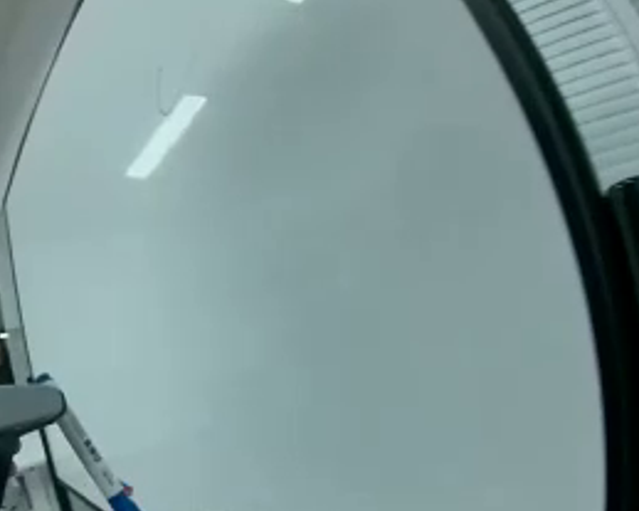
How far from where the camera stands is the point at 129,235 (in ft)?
1.332

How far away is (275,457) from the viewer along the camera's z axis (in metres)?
0.272

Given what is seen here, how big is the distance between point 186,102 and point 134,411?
379 mm

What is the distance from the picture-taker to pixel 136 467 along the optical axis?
42.7cm

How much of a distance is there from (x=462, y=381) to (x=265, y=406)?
155mm

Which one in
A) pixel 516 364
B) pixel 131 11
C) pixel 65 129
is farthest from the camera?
pixel 65 129

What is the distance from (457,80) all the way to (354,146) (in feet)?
0.229

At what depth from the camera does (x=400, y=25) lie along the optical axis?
21.6 cm

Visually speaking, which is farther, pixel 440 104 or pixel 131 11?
pixel 131 11

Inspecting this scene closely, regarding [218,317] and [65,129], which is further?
[65,129]

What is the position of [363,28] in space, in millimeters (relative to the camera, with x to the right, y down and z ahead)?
(33, -141, 230)

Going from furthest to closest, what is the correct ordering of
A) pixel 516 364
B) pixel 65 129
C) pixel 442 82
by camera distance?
pixel 65 129 > pixel 442 82 > pixel 516 364

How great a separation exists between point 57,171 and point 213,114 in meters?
0.451

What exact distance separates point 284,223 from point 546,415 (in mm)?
196

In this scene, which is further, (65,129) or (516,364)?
(65,129)

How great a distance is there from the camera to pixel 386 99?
223 mm

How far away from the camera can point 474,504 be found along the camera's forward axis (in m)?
0.184

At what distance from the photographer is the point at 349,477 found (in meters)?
0.233

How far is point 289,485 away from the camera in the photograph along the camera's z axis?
0.858 ft

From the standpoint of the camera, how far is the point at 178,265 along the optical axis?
34.5 centimetres

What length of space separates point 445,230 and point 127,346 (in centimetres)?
39.6

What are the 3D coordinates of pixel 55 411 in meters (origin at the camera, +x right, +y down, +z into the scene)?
(-0.180, 0.104, 0.199)

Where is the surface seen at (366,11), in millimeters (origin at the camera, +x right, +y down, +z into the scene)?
(35, -152, 227)
